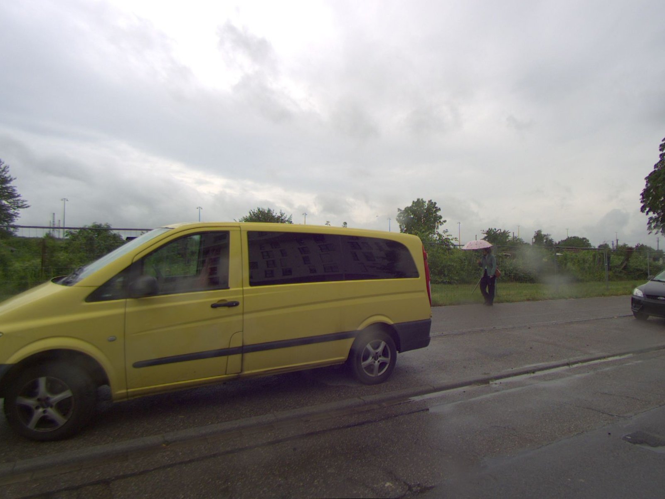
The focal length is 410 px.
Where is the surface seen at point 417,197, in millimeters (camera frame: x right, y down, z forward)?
(16376, -9587, 78000)

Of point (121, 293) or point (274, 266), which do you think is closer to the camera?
point (121, 293)

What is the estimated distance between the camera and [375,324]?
525 cm

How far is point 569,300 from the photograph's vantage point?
538 inches

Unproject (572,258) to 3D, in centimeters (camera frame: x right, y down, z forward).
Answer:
(1851, 66, 3038)

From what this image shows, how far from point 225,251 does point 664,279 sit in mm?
10518

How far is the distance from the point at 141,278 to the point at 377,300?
257 centimetres

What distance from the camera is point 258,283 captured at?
14.3ft

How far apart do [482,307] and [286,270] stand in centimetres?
838

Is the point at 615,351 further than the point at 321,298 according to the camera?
Yes

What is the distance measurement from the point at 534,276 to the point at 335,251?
25173 mm

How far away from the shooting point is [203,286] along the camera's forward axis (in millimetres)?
4340

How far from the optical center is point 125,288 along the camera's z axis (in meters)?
3.80

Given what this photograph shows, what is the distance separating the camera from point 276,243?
4.51 metres

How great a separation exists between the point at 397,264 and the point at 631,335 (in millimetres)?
6184

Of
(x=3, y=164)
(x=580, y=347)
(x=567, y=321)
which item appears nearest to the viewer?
(x=580, y=347)

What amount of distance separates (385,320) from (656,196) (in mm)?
48909

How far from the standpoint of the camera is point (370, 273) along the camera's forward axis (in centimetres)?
504

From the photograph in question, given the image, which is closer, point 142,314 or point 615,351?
point 142,314

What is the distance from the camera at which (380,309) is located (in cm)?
501

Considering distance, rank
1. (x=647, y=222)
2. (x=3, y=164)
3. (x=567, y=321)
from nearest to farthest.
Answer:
(x=567, y=321), (x=647, y=222), (x=3, y=164)

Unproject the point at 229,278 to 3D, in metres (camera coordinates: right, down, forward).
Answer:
(-1.03, 0.29, 4.23)

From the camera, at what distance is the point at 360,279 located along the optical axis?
491 centimetres
